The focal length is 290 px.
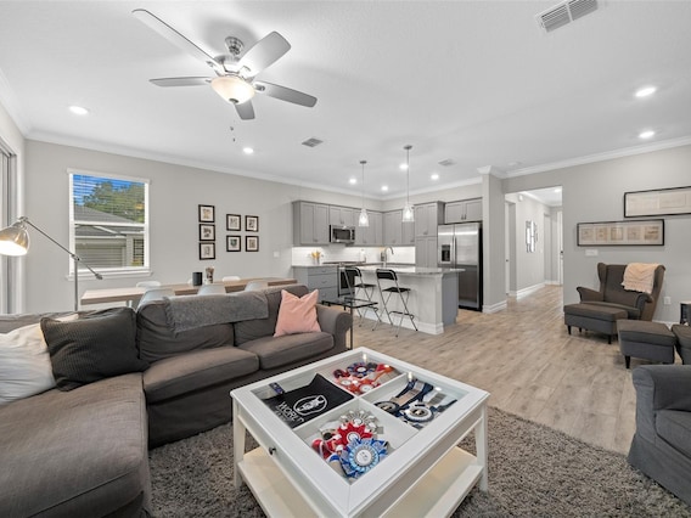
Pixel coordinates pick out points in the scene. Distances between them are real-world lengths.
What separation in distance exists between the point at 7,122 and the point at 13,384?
322cm

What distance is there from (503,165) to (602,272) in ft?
7.94

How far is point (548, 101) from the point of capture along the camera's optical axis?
9.68 feet

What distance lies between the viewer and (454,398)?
1.59m

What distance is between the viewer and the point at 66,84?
2.84 meters

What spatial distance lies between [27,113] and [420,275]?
5130mm

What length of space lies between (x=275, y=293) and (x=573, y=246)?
5178 mm

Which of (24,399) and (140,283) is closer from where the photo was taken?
(24,399)

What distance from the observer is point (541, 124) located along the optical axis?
349cm

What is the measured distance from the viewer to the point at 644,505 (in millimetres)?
1320

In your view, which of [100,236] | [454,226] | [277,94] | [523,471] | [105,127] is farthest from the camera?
[454,226]

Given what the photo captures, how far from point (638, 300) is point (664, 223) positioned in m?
1.49

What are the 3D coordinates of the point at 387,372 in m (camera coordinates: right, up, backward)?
(0.29, -0.76, -1.92)

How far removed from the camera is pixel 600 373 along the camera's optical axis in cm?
275

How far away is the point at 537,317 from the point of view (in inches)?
199

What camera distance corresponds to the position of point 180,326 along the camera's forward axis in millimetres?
2357

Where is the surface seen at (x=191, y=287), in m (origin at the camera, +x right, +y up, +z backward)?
(-2.02, -0.38, -3.95)

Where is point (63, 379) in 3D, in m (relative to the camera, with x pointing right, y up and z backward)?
(-1.61, -0.69, -1.75)

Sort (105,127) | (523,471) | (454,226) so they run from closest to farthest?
(523,471), (105,127), (454,226)

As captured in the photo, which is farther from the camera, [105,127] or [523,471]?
[105,127]

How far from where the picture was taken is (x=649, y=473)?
57.4 inches

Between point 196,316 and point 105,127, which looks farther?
point 105,127

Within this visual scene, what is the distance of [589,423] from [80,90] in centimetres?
522
